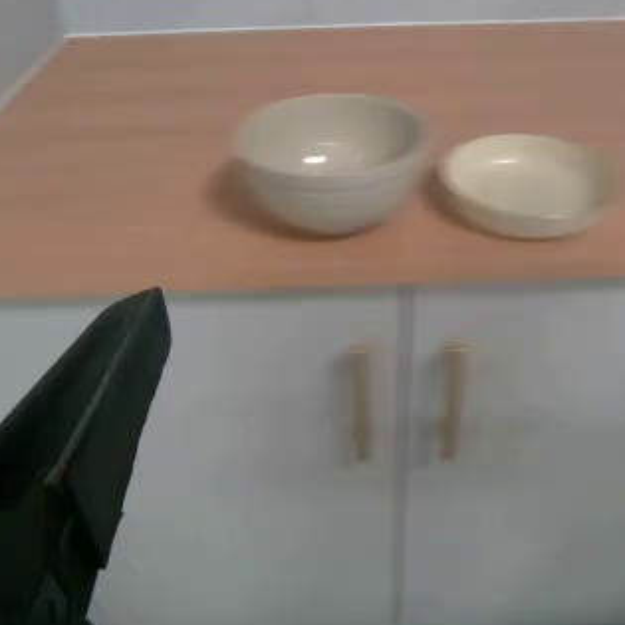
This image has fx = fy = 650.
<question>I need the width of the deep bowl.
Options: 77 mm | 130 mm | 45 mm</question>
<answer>130 mm</answer>
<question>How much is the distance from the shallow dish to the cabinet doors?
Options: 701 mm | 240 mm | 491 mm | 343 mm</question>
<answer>240 mm</answer>
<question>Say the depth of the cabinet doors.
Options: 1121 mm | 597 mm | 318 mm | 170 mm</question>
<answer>597 mm</answer>
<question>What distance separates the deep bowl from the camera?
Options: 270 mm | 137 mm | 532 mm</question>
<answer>532 mm</answer>
